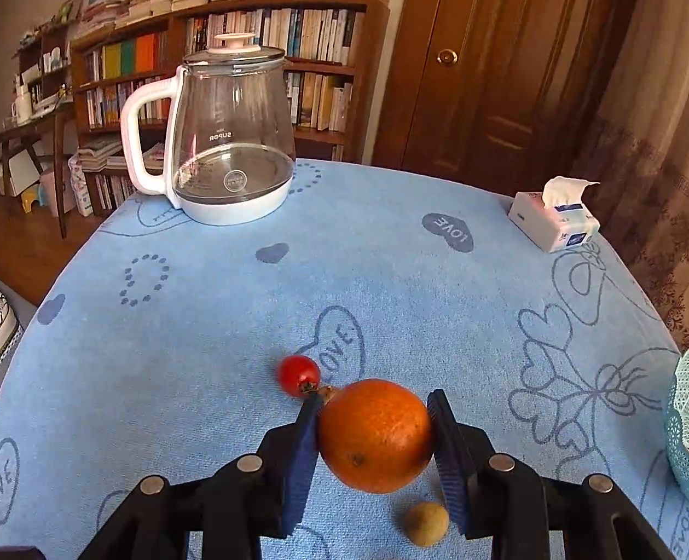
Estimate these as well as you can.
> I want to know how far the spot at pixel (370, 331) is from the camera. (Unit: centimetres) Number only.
27.2
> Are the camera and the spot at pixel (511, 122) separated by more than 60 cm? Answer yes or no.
Yes
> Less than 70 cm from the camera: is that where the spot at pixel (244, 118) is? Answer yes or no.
Yes
